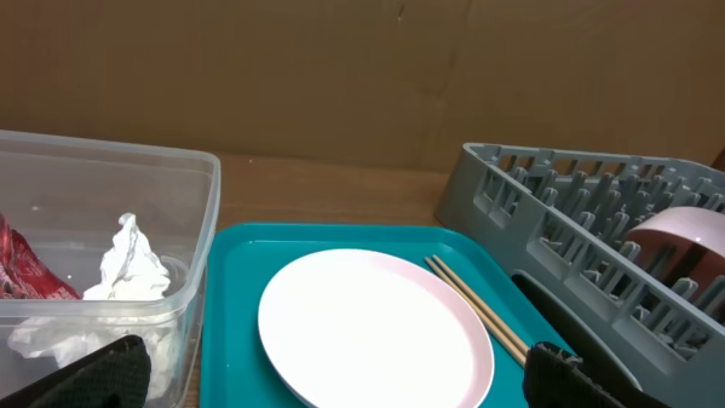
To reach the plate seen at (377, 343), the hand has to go right.
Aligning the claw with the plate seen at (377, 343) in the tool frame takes 0.031 m to the right and 0.156 m down.
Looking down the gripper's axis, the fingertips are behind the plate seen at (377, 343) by 0.169 m.
